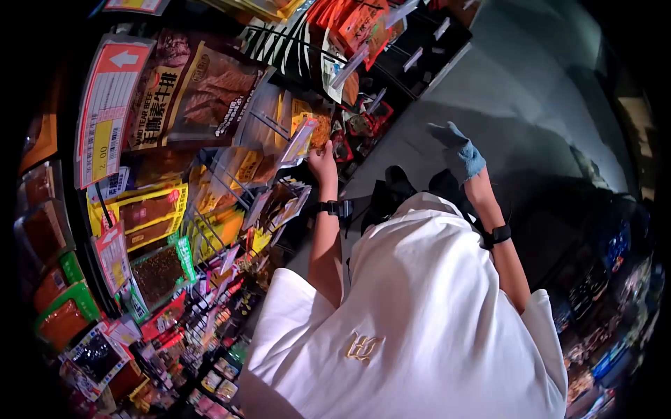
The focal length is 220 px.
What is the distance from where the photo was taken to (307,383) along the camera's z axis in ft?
0.578

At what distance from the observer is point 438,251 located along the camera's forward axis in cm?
28.8

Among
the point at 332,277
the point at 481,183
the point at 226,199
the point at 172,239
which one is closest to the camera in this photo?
the point at 481,183

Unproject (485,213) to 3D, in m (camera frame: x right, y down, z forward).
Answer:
(0.269, -0.021, 0.342)

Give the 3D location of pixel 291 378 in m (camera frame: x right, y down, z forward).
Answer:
(-0.054, 0.164, 0.181)

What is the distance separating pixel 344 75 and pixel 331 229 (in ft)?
1.064

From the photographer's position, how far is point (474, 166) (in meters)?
0.326

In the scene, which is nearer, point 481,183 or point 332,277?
point 481,183

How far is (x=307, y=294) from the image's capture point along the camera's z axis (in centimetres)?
32.9

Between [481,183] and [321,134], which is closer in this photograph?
[481,183]

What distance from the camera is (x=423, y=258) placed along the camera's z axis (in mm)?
284

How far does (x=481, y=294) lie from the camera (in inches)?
9.20

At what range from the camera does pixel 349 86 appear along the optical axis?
46.8 centimetres

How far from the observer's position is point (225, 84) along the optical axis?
0.198 metres

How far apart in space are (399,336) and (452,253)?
151mm

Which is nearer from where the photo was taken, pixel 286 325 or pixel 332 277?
pixel 286 325

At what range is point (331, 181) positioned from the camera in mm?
522

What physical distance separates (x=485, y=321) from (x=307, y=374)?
8.27 inches

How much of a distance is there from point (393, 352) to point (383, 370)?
0.069 feet

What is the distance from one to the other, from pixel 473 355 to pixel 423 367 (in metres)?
0.058

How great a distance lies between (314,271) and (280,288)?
0.144 m

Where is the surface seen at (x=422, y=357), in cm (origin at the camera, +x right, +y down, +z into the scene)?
(7.8, 13.0, 17.0)

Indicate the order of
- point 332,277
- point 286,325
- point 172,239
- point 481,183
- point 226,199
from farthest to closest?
point 226,199, point 172,239, point 332,277, point 481,183, point 286,325
